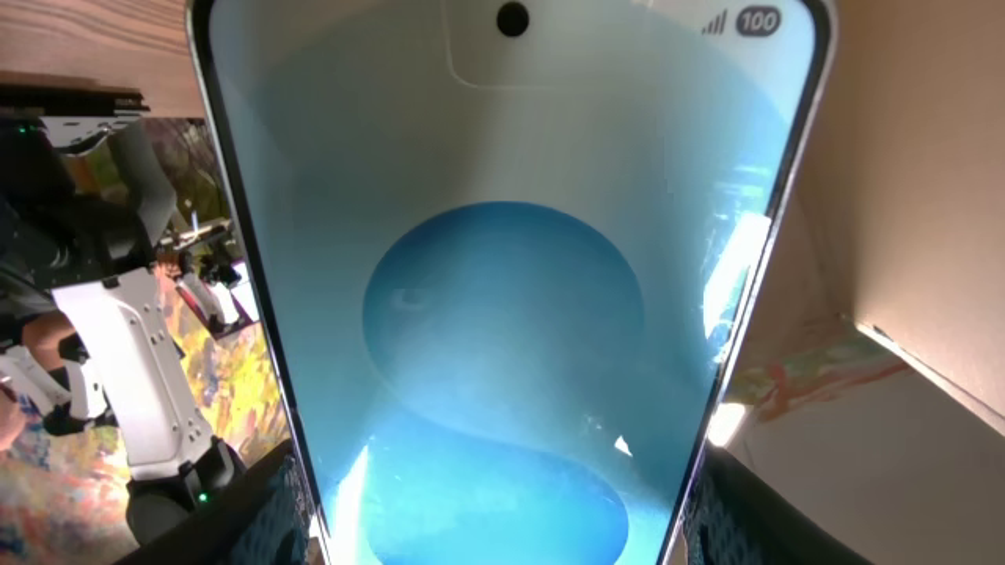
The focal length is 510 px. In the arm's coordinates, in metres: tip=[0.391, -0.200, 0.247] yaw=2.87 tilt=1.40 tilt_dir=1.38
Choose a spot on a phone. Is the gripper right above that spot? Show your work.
Phone: pixel (503, 314)
Where the gripper would land: (498, 464)
Error right in the image ≈ 0.015 m
Error up in the image ≈ 0.013 m
Image right, in the arm's axes = (cos(yaw), sin(yaw)) = (cos(2.87), sin(2.87)) = (-0.963, 0.268)
Image up, in the arm's axes = (-sin(yaw), cos(yaw)) = (-0.268, -0.963)
Move = error right × image right + error up × image up = 0.015 × (-0.963, 0.268) + 0.013 × (-0.268, -0.963) = (-0.018, -0.008) m
Target = tip + move = (0.391, -0.200) + (-0.018, -0.008) = (0.373, -0.208) m
Distance to move = √((-0.018)² + (-0.008)²) = 0.01970 m
Lined up (within 0.02 m)? 0.01970 < 0.02, so yes
